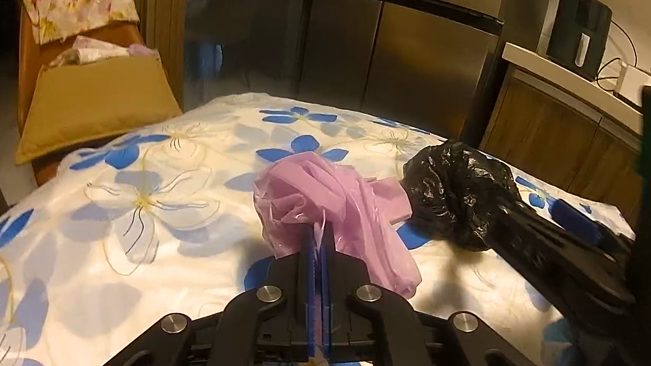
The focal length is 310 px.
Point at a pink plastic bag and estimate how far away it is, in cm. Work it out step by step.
Position in the image: (301, 188)
Edge pixels: (254, 191), (399, 237)
Apparent size = √((399 - 254)² + (237 - 191)²) = 152 px
Actual size ≈ 7.0 cm
Distance from the camera = focal length × actual size / apparent size = 310 × 7.0 / 152 = 14.3 cm
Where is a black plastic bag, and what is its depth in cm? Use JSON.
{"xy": [454, 186], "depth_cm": 22.2}
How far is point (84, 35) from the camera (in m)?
0.68
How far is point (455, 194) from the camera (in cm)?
22.1
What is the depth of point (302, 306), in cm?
7.8
